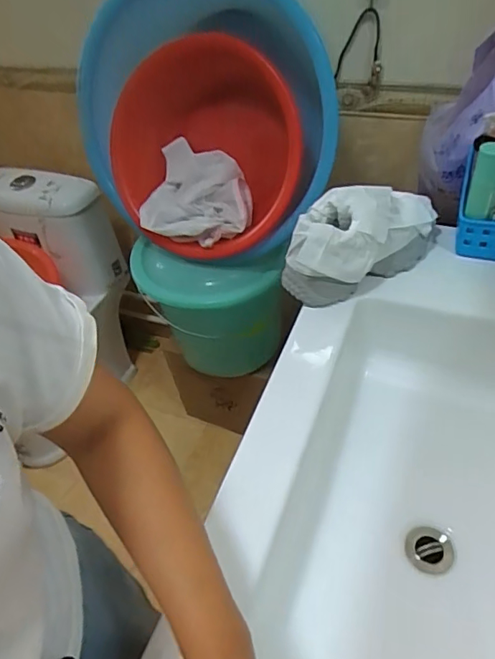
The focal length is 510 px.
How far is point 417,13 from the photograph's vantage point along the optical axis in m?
0.668

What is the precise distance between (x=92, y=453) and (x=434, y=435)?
22.66 inches

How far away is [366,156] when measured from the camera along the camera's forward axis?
103.3 centimetres

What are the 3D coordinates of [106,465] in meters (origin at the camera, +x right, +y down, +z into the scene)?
(-0.112, 0.108, 0.404)

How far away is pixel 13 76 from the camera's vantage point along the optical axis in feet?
3.297

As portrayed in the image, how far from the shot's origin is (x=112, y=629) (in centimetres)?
52.2

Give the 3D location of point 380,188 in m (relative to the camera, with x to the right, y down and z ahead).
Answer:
(0.191, -0.203, 0.734)

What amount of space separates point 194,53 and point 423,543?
79.9 centimetres

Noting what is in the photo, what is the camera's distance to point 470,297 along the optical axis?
77.5 centimetres

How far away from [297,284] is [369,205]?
0.149 metres

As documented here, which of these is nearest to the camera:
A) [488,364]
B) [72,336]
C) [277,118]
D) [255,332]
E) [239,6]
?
[72,336]

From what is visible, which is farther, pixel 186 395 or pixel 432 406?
pixel 186 395

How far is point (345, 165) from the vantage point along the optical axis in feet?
3.543

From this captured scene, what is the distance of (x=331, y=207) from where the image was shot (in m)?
0.728

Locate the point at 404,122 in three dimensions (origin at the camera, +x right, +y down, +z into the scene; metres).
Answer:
(0.280, -0.367, 0.906)

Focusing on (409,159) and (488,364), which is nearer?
(488,364)

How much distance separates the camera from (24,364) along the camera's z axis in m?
0.307

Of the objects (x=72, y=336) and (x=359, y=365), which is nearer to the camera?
(x=72, y=336)

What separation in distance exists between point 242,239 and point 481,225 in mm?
419

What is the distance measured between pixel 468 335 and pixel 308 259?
0.900ft

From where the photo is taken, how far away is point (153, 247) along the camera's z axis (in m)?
1.037

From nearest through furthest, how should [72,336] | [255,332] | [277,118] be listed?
[72,336] < [277,118] < [255,332]

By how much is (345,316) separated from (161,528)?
0.490 meters
